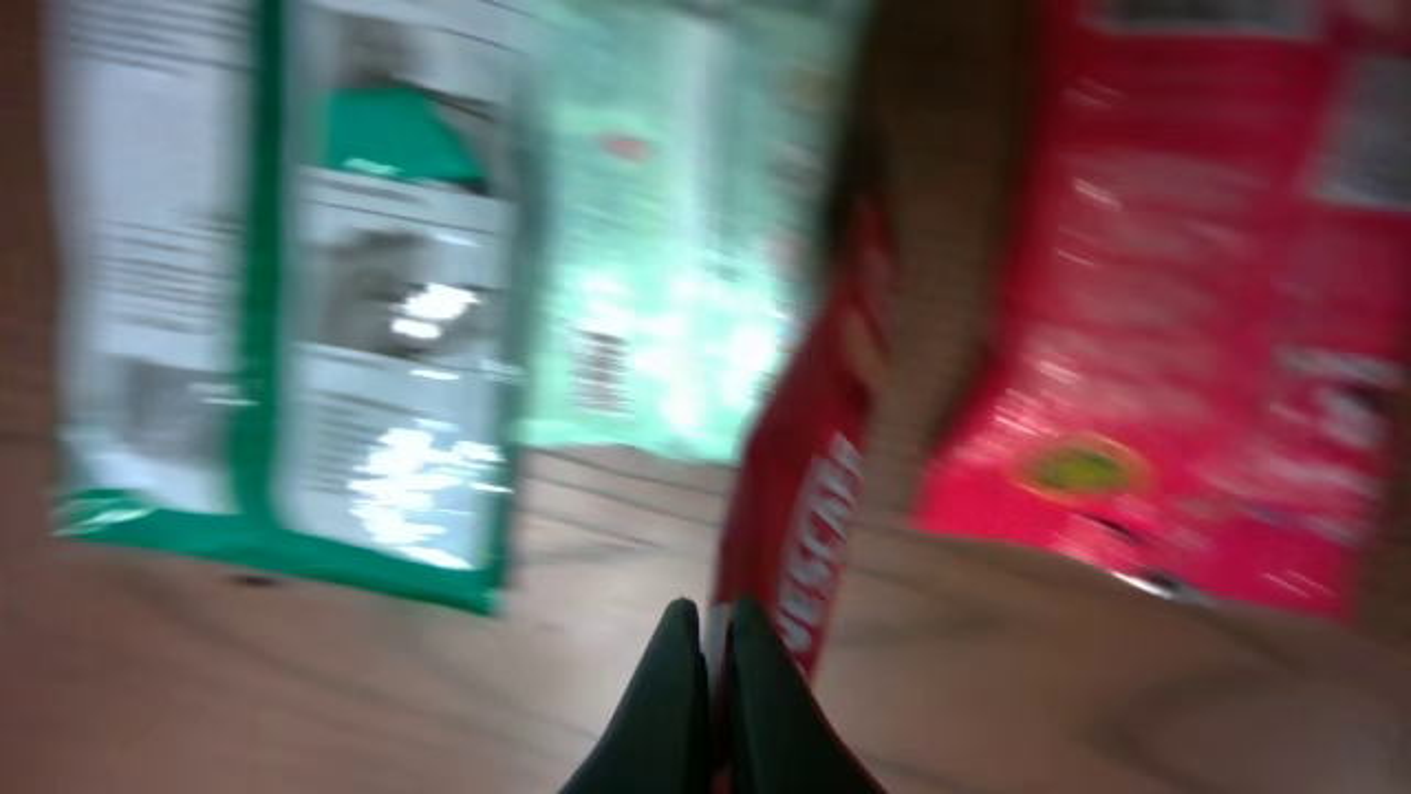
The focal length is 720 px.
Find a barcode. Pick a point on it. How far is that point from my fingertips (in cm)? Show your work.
Where the fingertips would meet: at (697, 657), depth ≈ 9.5 cm
Barcode: at (1363, 179), depth ≈ 15.5 cm
Ahead = object depth - fingertip depth = 15.5 - 9.5 = 6.0 cm
Right of the fingertips ≈ 14.5 cm
Down from the fingertips ≈ -8.2 cm
Total distance = √(ahead² + right² + down²) = √(6.0² + 14.5² + (-8.2)²) = 17.7 cm
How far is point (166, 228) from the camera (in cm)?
19.8
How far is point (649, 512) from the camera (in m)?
0.220
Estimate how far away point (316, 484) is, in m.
0.211
